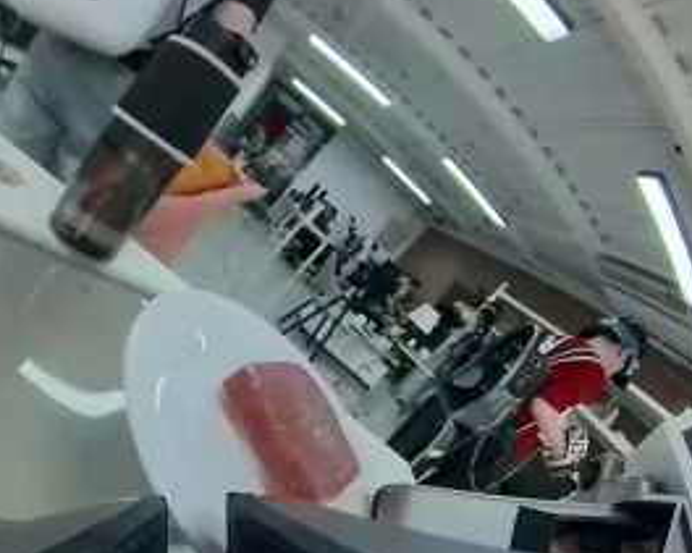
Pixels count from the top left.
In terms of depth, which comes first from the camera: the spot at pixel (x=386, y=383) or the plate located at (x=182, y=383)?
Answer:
The plate located at (x=182, y=383) is closer.
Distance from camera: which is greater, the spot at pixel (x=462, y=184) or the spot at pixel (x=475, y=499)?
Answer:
the spot at pixel (x=462, y=184)
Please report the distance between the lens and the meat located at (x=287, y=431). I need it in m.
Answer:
Maybe 0.15 metres.
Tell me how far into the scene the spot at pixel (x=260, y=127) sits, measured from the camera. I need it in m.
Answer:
Estimated at 4.79 metres.
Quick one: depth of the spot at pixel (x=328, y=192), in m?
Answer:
Close to 5.04 metres.
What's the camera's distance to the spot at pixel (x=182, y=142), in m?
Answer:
Around 0.33 metres.
